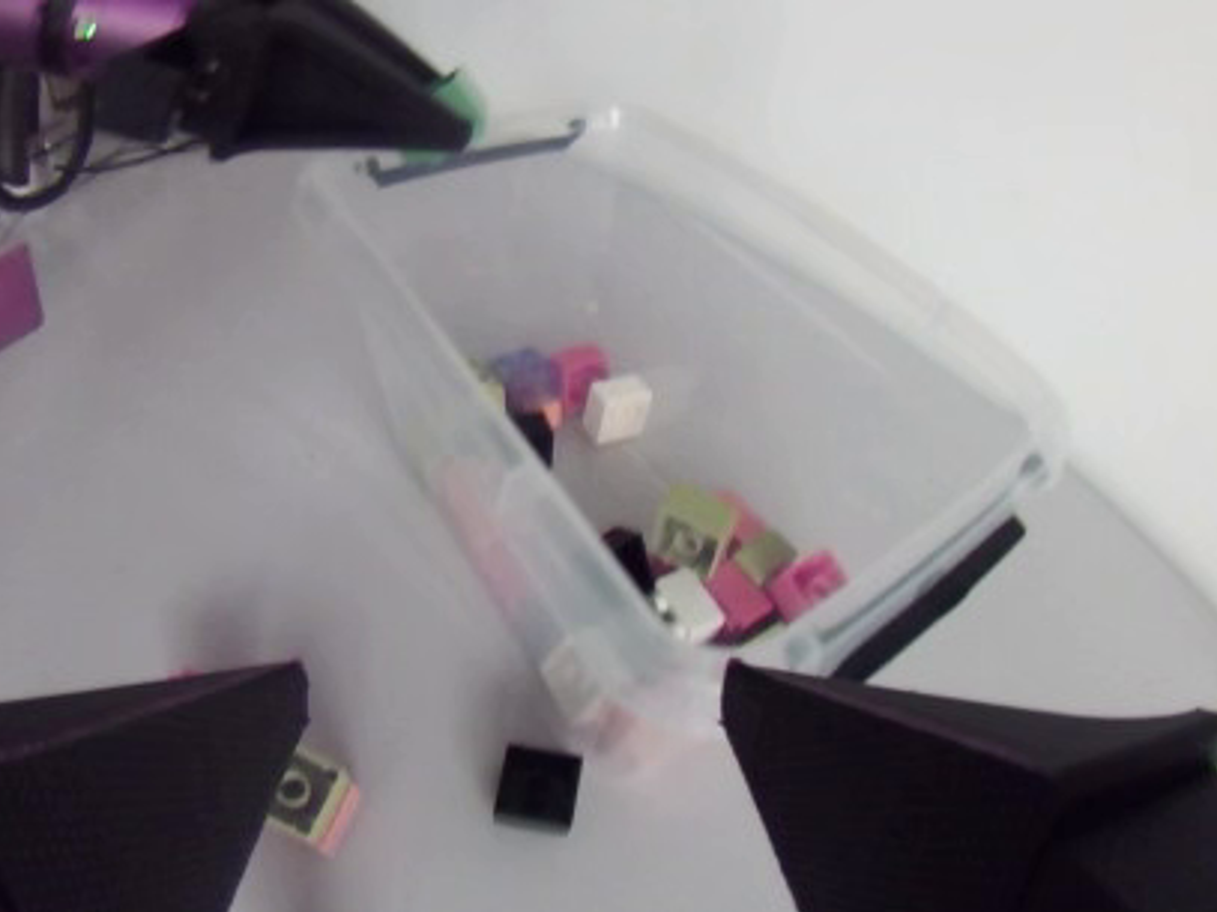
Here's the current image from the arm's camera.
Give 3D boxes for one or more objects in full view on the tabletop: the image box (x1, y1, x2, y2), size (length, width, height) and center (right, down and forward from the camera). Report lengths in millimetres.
- green toy block: [649, 484, 739, 577]; [35, 24, 63]; [37, 46, 324] mm

